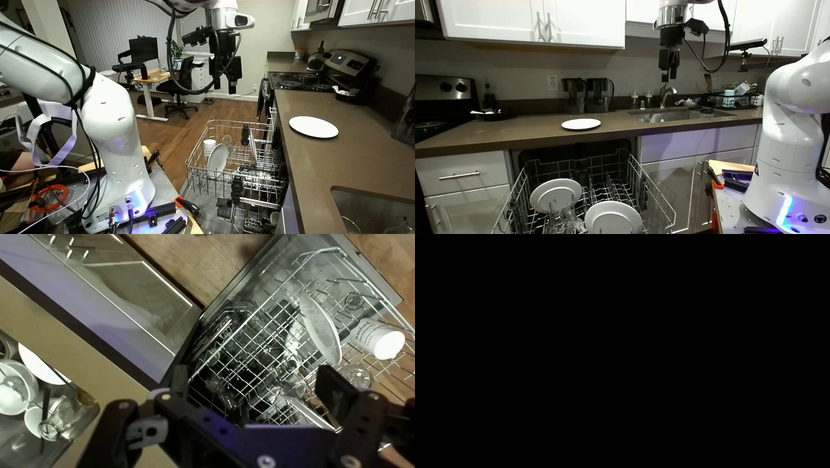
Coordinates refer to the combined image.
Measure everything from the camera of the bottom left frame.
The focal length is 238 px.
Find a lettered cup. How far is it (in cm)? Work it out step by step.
Location: (366, 331)
Edges: (367, 351), (386, 325)
Apparent size = √((386 - 367)² + (351 - 325)²) = 32 px
Actual size ≈ 7.8 cm
Distance from the camera = focal length × actual size / apparent size = 238 × 7.8 / 32 = 58.0 cm
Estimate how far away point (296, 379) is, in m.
0.802
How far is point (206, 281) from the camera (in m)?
1.292
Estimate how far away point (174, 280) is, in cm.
130.0
